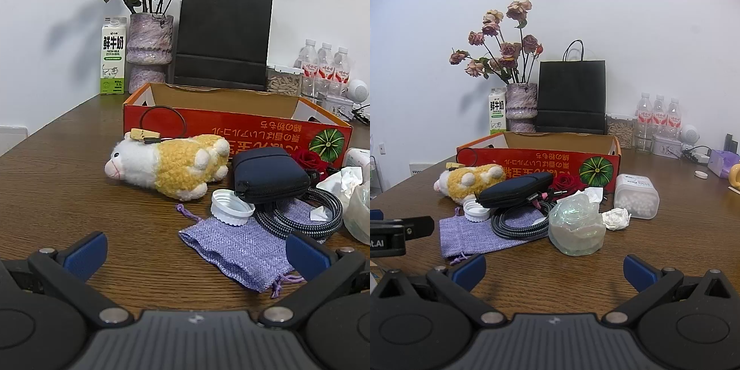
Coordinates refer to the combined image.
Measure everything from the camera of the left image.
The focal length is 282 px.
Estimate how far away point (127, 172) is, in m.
0.286
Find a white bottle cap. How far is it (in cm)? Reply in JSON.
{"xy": [231, 208], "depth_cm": 24.5}
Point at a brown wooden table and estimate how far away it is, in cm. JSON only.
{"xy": [49, 183], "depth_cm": 29.5}
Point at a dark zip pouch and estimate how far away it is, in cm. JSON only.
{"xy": [269, 176], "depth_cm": 25.3}
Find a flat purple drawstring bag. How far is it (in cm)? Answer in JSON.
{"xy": [237, 251], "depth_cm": 20.8}
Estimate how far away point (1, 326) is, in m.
0.044
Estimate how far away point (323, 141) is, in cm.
37.5
